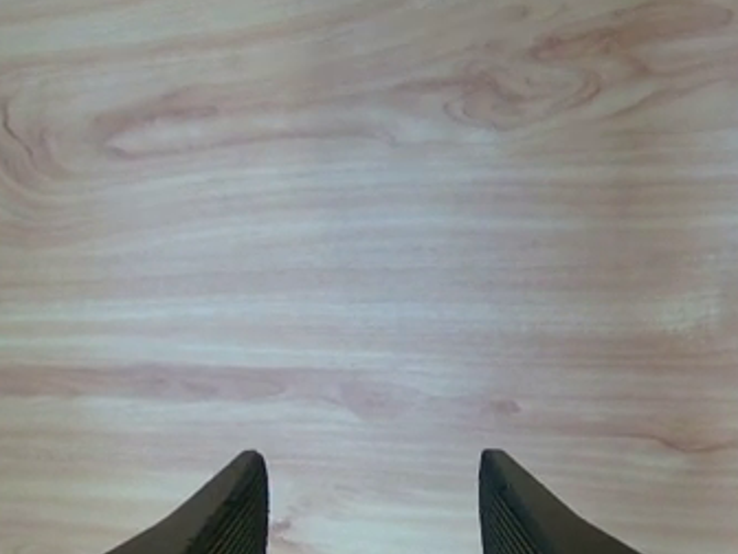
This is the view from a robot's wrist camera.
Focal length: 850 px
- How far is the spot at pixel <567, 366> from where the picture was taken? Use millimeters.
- 271 mm.
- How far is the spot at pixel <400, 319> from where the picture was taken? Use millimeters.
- 286 mm.
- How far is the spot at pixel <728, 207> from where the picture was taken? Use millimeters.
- 244 mm.
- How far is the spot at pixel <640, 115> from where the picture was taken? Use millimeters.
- 246 mm.
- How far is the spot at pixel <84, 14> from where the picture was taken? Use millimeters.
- 297 mm.
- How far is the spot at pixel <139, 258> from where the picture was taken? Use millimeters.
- 315 mm.
